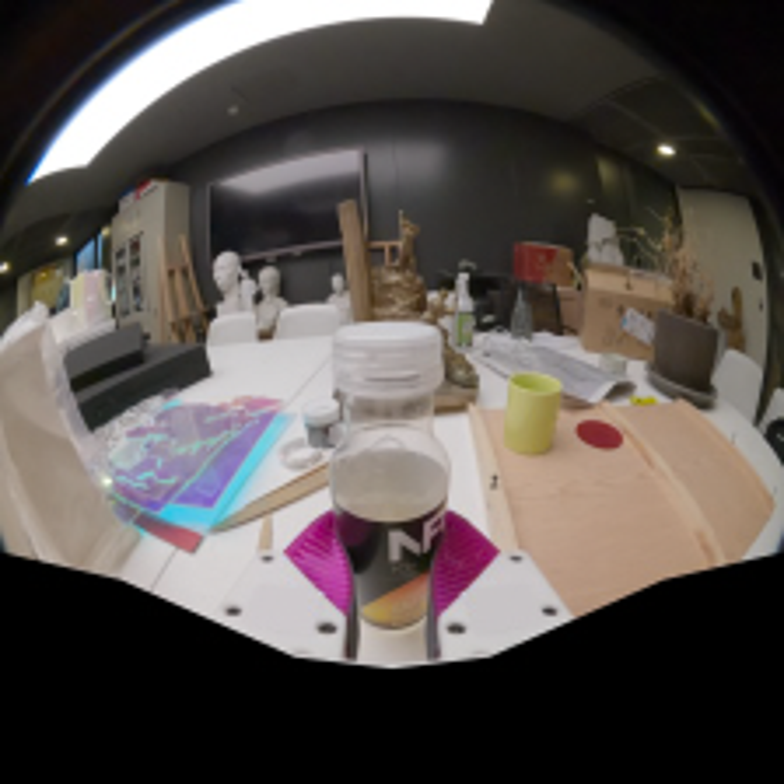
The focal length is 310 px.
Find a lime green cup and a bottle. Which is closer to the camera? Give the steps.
Lime green cup: at (533, 397), depth: about 35.9 cm
Bottle: at (386, 470), depth: about 9.6 cm
Comparison: 9.6 < 35.9
Closer: bottle
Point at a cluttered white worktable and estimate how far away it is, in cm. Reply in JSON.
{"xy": [292, 372], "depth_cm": 78.7}
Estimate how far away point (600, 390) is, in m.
0.523
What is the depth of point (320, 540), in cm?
10.6
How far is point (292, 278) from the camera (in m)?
2.405
